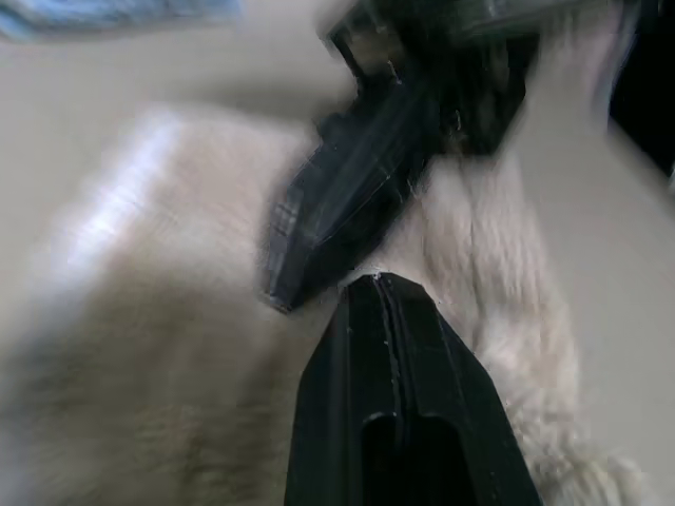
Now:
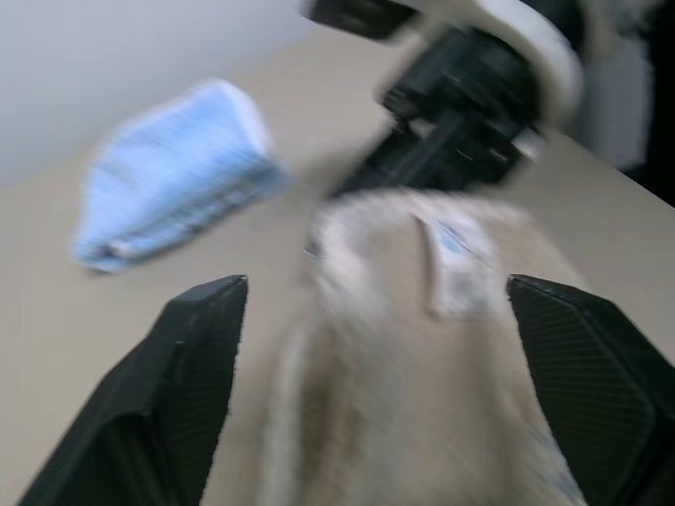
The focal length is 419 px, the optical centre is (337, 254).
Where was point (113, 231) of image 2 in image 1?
out of view
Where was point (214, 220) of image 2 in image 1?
[148, 20]
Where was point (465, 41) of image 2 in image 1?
out of view
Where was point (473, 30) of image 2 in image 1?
out of view
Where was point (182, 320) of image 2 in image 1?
on the gripper
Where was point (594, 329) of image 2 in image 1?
on the gripper
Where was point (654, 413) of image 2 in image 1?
on the gripper
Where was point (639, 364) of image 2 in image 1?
on the gripper
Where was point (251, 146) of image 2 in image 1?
out of view
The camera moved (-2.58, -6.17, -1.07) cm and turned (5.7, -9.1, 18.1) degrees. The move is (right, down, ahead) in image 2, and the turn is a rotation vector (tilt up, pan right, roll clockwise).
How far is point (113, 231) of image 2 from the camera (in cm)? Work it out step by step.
Match in image 1: out of view, so can't triangulate
Estimated depth ≈ 27.4 cm
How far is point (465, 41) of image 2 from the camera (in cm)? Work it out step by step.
Match in image 1: out of view, so can't triangulate
Estimated depth ≈ 14.9 cm
